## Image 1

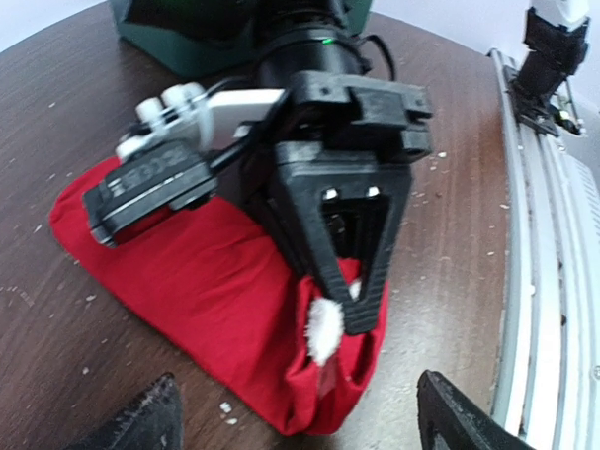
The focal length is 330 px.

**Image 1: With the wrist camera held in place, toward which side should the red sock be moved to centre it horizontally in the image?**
right

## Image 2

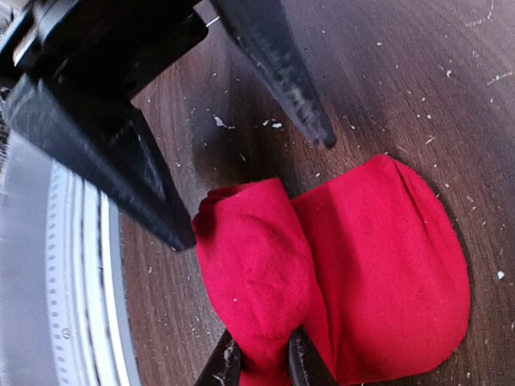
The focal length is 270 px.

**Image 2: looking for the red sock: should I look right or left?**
right

